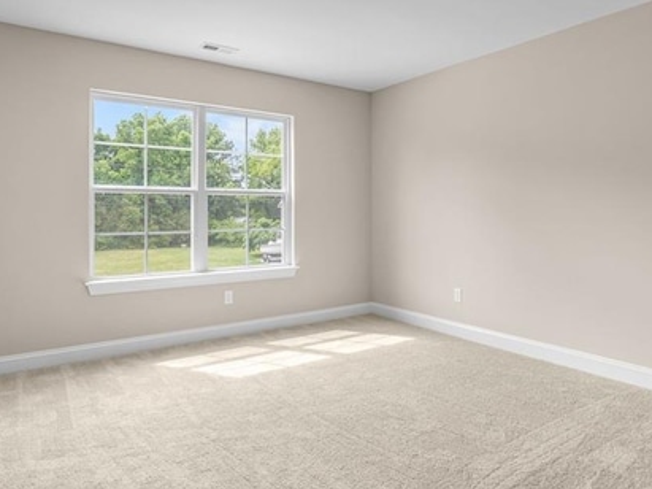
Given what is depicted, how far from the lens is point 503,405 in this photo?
3.05m

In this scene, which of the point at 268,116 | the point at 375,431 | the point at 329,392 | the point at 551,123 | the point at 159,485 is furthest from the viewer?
the point at 268,116

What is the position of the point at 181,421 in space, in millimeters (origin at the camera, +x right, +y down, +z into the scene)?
(-819, 1002, 2812)

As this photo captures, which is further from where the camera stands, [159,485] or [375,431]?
[375,431]

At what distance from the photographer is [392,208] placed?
212 inches

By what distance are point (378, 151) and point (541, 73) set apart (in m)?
2.02

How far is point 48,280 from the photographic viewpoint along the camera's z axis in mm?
3786

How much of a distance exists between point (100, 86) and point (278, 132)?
1.75m

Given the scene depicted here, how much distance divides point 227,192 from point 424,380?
8.25 feet

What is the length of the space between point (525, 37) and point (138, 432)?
12.8 ft

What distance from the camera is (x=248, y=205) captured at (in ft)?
16.1

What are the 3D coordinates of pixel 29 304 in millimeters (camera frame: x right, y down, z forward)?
(-2234, 446, 3709)

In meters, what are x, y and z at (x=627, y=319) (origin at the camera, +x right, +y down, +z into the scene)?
(2.11, 0.53, 3.46)

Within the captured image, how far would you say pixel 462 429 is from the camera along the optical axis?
8.87 ft

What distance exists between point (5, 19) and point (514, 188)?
4105 millimetres

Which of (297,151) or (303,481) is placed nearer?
(303,481)

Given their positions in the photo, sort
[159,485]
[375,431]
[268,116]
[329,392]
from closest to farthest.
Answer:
1. [159,485]
2. [375,431]
3. [329,392]
4. [268,116]

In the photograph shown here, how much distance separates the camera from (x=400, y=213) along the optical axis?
17.3ft

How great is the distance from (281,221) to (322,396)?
234 cm

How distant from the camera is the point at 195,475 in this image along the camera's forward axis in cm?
223

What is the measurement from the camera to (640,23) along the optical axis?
328cm

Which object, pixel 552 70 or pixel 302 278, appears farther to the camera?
pixel 302 278

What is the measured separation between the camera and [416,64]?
4.56 m
